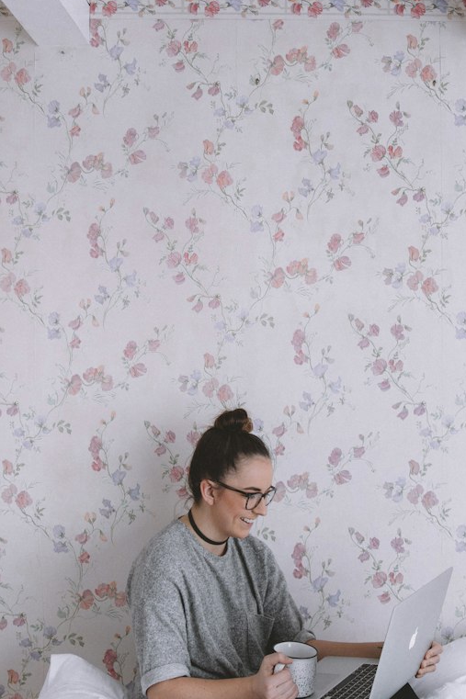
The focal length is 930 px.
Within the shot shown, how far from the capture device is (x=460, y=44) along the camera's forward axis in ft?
8.55

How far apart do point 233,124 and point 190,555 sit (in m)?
1.20

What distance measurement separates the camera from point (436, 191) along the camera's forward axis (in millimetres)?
2603

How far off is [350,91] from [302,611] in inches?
58.0

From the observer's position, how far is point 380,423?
2.60 meters

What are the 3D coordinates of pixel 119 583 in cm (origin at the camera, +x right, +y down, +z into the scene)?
(-31, 65, 266)

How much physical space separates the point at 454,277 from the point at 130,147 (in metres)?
0.99

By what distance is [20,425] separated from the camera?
2.68 metres

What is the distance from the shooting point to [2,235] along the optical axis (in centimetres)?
269

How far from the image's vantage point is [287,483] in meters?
2.62

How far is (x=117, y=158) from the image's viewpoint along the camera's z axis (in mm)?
2663

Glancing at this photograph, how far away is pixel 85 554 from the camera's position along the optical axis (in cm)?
267

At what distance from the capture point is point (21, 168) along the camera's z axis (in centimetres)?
269

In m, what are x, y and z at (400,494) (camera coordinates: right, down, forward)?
(0.47, 0.41, 2.60)

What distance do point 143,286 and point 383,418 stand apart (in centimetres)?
77

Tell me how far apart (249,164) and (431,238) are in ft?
1.83

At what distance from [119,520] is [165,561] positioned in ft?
1.51

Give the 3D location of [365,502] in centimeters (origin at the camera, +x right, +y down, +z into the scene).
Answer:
(37, 43, 260)
